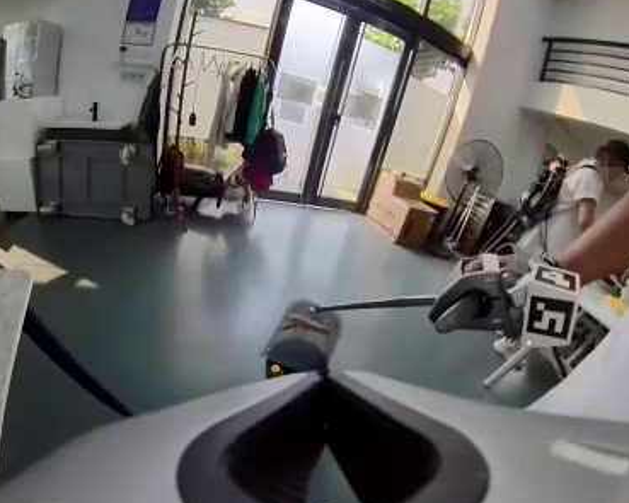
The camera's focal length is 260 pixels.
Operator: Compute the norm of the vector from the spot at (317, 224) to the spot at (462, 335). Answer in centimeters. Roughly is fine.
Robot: 178 cm.
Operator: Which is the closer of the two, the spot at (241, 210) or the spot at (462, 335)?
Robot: The spot at (462, 335).
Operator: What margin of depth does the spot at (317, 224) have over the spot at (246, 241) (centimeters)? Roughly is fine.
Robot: 71 cm.
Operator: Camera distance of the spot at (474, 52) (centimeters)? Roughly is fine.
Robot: 259 cm.
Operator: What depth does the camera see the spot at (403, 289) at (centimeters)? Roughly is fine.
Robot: 202 cm.
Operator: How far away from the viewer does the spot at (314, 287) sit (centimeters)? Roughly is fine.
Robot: 176 cm.
